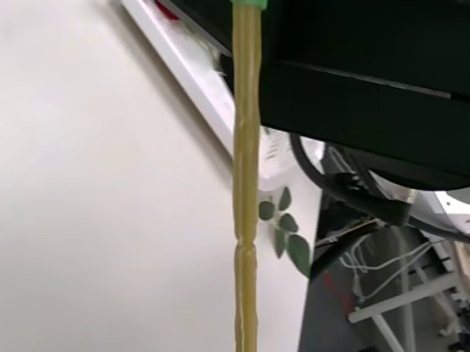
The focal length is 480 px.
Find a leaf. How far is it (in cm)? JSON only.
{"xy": [300, 251], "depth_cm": 74.1}
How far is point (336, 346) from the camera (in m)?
2.49
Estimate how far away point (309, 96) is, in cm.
13.5
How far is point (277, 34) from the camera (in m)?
0.13
